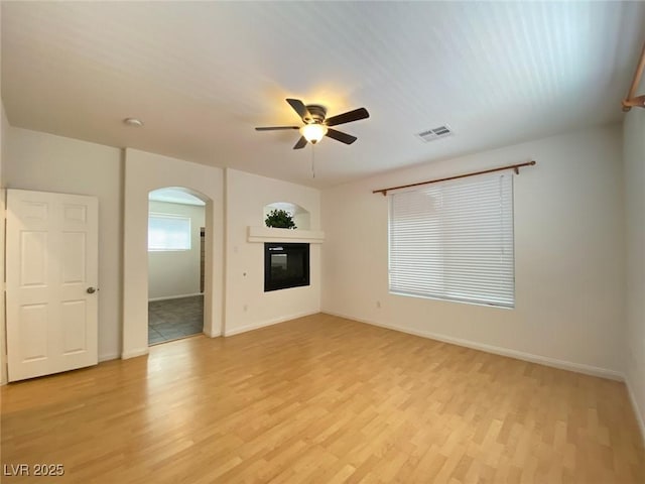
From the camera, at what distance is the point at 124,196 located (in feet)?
11.6

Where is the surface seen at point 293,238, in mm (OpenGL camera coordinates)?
(-563, 69, -5316)

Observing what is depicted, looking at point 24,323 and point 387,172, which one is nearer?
point 24,323

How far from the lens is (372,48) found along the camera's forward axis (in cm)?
179

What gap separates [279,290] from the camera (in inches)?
204

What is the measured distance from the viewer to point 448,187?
4.07m

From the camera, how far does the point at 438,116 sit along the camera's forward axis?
2719 millimetres

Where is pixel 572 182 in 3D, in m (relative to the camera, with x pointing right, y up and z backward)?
(2.87, 0.69, -3.11)

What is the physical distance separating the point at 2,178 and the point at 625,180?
247 inches

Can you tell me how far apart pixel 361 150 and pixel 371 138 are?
0.40 m

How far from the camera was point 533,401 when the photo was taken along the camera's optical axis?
248cm

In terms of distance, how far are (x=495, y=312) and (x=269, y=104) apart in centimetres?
371

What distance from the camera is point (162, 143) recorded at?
337 centimetres

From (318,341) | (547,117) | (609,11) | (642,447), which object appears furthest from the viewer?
(318,341)

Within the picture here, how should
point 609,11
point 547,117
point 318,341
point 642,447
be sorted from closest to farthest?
point 609,11 < point 642,447 < point 547,117 < point 318,341

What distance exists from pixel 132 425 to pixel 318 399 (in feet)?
4.99

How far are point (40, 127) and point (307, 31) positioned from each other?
3.24 metres

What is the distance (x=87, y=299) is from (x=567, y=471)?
465 centimetres

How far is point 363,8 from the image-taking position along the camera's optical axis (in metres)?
1.49

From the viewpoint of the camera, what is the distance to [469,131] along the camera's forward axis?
3080 millimetres

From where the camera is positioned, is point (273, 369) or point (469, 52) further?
point (273, 369)

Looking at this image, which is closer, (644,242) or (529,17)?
(529,17)

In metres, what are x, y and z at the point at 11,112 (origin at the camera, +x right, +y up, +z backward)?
(-2.98, 1.24, -2.60)
